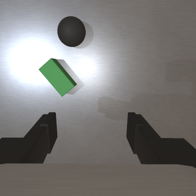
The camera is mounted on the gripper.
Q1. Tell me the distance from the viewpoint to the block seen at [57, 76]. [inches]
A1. 8.4 in

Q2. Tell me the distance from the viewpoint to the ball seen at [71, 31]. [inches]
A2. 7.5 in

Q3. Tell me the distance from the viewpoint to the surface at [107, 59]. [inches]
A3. 9.4 in

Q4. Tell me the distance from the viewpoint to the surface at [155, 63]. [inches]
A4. 9.5 in

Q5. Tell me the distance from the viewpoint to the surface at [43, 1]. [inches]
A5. 8.6 in

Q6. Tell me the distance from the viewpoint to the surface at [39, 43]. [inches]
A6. 9.1 in

